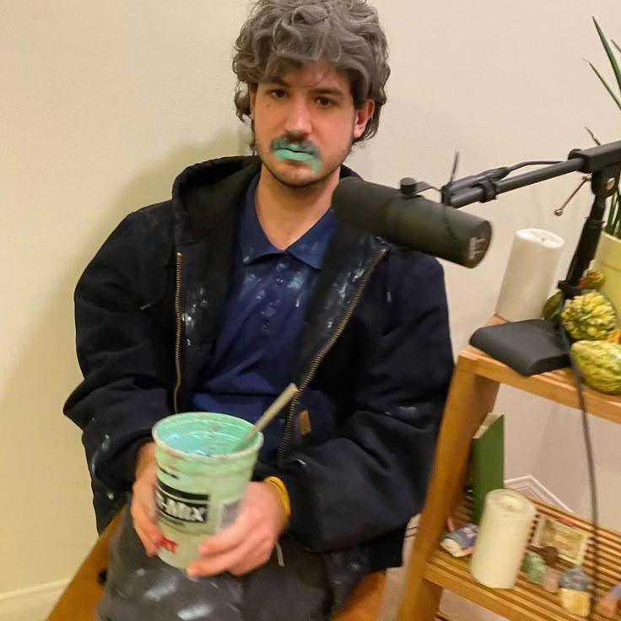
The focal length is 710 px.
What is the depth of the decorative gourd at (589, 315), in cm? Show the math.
Edges: (561, 314), (616, 314)
Real size ≈ 7.6 cm
Size in the image = 616 - 561 = 55 px
Distance from the camera = focal length * real size / size in the image = 710 * 7.6 / 55 = 98.1 cm
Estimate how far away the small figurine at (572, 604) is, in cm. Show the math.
Edges: (559, 602), (590, 602)
Real size ≈ 4.5 cm
Size in the image = 590 - 559 = 31 px
Distance from the camera = focal length * real size / size in the image = 710 * 4.5 / 31 = 103.1 cm
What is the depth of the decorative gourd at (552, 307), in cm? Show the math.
Edges: (559, 289), (549, 320)
Real size ≈ 4.8 cm
Size in the image = sqrt((559 - 549)^2 + (320 - 289)^2) = 33 px
Distance from the camera = focal length * real size / size in the image = 710 * 4.8 / 33 = 103.3 cm
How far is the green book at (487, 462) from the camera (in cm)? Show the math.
Edges: (479, 427), (479, 522)
Real size ≈ 15.3 cm
Size in the image = 522 - 427 = 95 px
Distance from the camera = focal length * real size / size in the image = 710 * 15.3 / 95 = 114.3 cm
